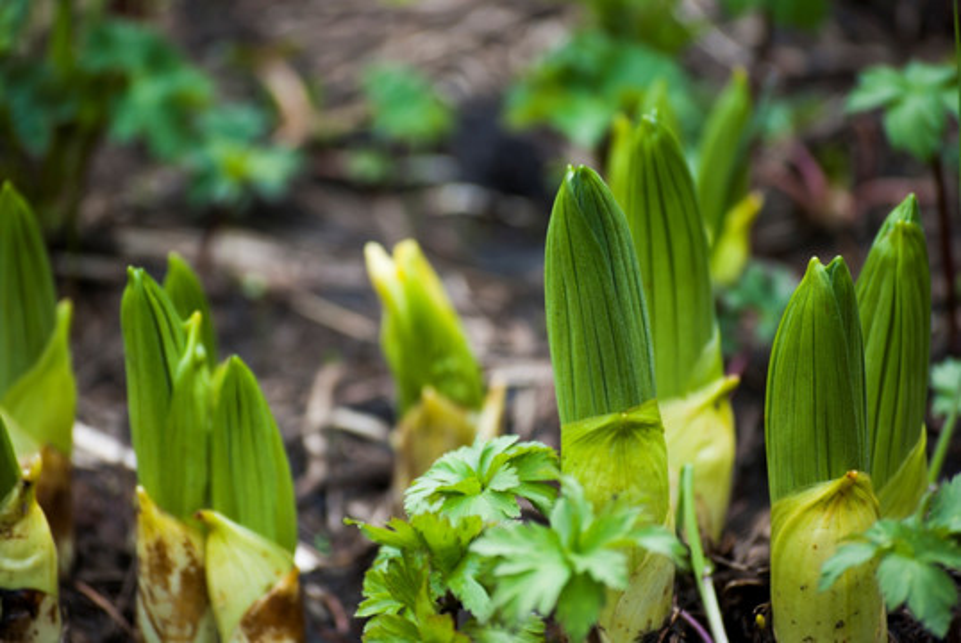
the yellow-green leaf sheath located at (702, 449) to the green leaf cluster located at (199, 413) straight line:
0.104 m.
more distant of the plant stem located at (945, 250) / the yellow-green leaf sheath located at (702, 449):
The plant stem.
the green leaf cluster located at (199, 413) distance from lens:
0.299 m.
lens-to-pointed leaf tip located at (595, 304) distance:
0.276 m.
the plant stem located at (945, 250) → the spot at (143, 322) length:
0.206 m.
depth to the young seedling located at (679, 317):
0.313 m.
